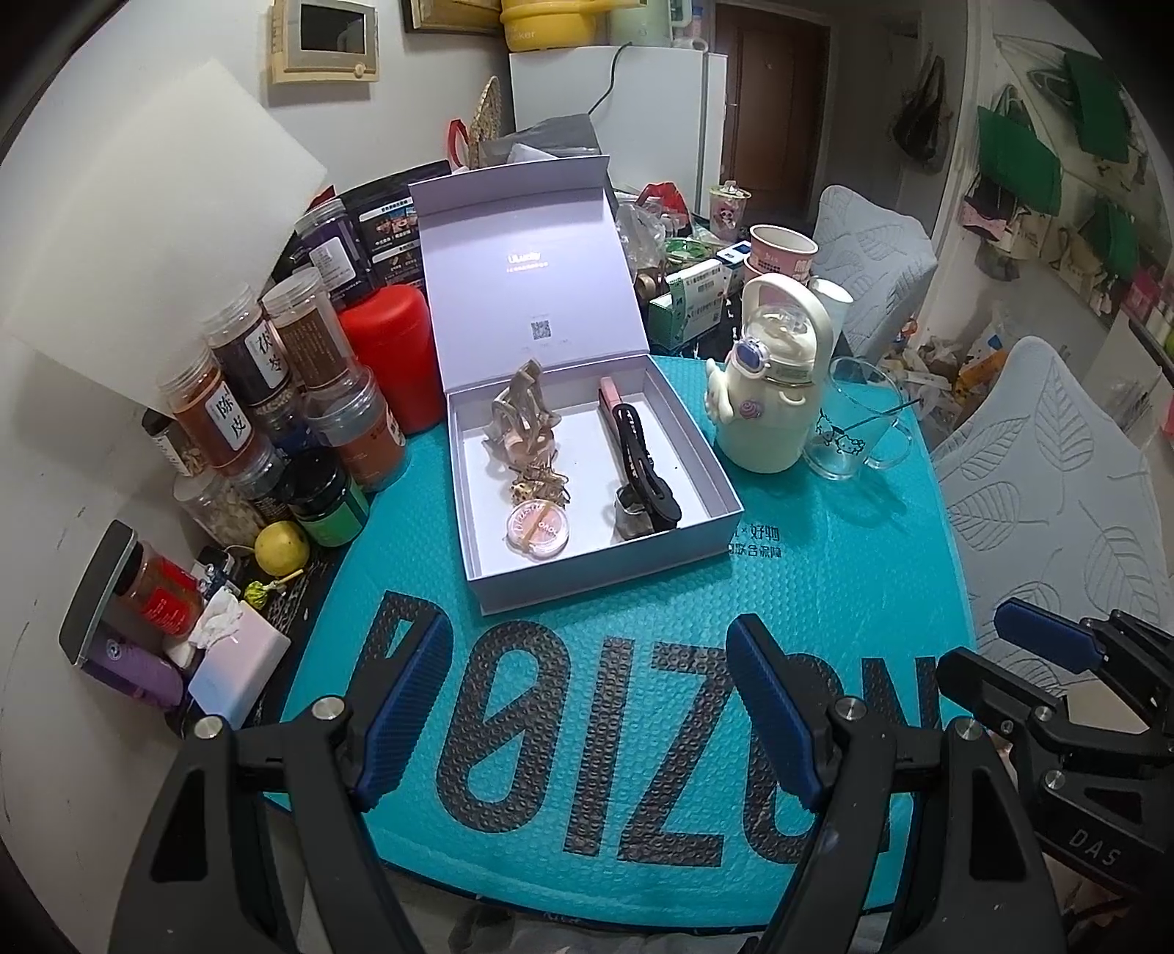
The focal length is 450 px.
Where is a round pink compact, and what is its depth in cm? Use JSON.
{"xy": [540, 531], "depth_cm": 39.4}
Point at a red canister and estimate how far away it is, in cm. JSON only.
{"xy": [389, 329], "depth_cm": 39.1}
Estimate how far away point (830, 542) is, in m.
0.386
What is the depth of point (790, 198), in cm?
300.6
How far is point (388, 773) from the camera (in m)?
0.069
